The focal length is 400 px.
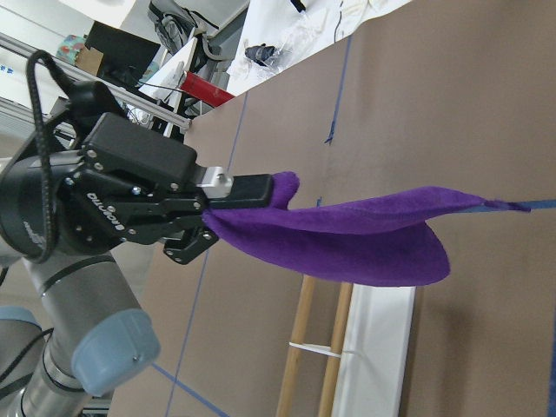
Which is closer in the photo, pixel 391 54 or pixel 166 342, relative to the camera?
pixel 391 54

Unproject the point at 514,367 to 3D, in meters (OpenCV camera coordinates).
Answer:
(0.248, 0.169, 0.421)

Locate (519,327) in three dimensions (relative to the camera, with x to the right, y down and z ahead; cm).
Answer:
(25.8, 12.9, 42.9)

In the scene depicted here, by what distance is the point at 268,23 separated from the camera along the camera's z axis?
142.9 cm

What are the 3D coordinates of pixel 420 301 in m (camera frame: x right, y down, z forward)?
(0.187, 0.124, 0.531)

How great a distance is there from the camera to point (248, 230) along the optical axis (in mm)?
247

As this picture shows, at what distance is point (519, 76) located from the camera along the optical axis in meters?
0.51

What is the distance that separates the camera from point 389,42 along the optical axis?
0.73 metres

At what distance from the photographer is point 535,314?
0.42 meters

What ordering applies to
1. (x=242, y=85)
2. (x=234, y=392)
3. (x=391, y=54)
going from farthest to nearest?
1. (x=242, y=85)
2. (x=234, y=392)
3. (x=391, y=54)

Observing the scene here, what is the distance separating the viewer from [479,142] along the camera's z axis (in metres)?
0.53

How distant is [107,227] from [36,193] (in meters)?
0.05

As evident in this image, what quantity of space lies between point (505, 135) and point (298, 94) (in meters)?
0.52

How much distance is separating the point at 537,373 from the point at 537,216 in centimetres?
16.6

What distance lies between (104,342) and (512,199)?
461 millimetres

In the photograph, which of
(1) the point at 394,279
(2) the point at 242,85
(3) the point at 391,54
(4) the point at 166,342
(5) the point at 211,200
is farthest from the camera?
(2) the point at 242,85

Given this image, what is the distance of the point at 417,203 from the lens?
270 mm

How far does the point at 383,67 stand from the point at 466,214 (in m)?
0.34

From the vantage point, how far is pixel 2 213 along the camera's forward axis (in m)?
0.26

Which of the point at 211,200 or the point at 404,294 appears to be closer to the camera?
the point at 211,200

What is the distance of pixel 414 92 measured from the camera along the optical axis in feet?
2.12

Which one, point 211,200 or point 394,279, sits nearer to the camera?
point 211,200

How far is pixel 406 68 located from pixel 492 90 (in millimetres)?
176
